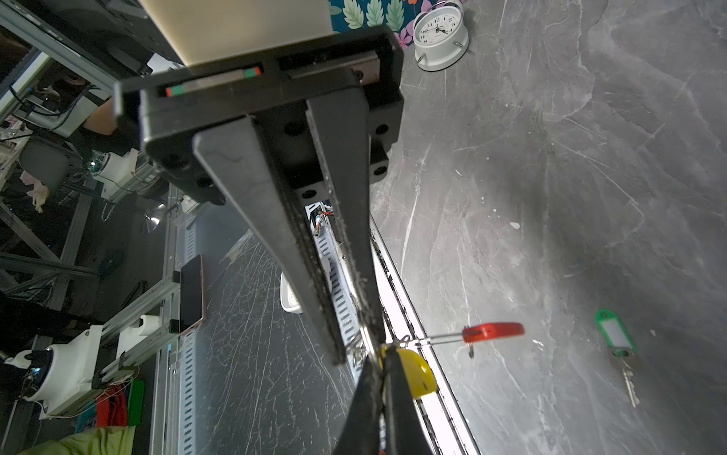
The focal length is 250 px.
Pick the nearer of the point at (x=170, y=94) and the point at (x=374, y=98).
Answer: the point at (x=170, y=94)
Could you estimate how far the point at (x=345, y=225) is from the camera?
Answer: around 8.5 centimeters
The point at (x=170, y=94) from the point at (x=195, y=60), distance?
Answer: around 1.4 centimeters
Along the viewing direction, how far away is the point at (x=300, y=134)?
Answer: around 9.4 centimeters
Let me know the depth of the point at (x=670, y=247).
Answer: around 29.7 centimeters
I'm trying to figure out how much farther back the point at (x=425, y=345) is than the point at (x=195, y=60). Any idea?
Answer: around 24.9 centimeters
